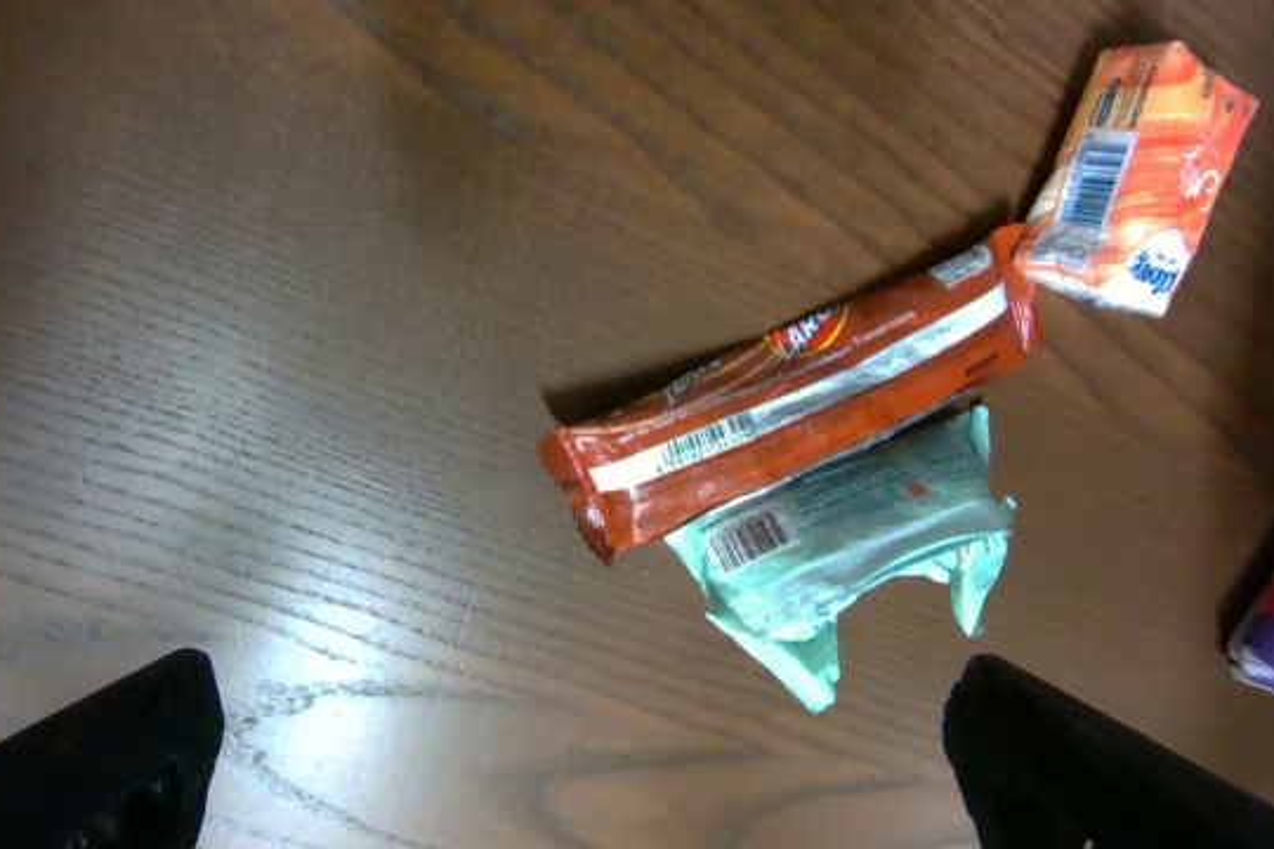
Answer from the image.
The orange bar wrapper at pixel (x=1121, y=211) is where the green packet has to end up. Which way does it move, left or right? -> right
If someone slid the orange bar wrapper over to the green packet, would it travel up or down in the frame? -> down
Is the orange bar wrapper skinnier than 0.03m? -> No.
